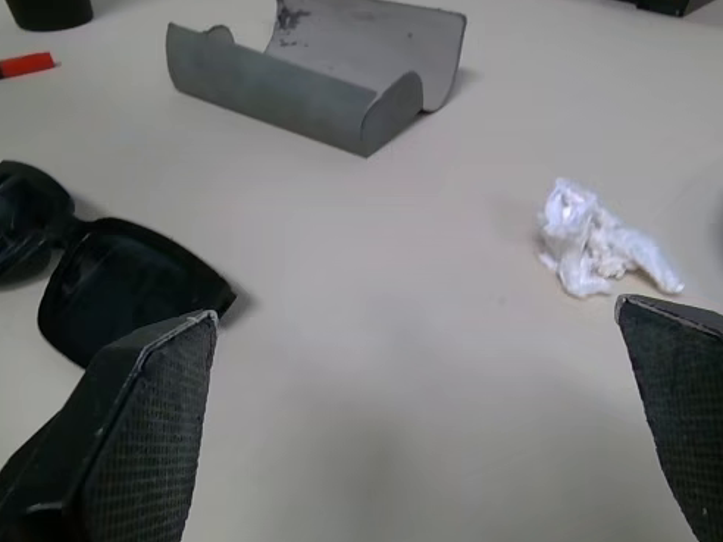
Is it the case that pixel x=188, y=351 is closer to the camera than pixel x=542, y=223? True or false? True
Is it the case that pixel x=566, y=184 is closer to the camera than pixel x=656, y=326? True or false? False
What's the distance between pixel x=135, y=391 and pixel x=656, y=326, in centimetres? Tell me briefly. Approximately 7.6cm.
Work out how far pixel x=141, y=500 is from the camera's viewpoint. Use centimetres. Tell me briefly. 6.8cm.
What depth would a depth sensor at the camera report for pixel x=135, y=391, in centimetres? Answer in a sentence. I'd say 6.8cm.
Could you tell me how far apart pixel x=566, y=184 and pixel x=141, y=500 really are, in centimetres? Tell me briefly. ~19.9cm
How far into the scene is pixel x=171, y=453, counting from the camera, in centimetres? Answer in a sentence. Pixel x=171, y=453 sits about 7.8cm away.
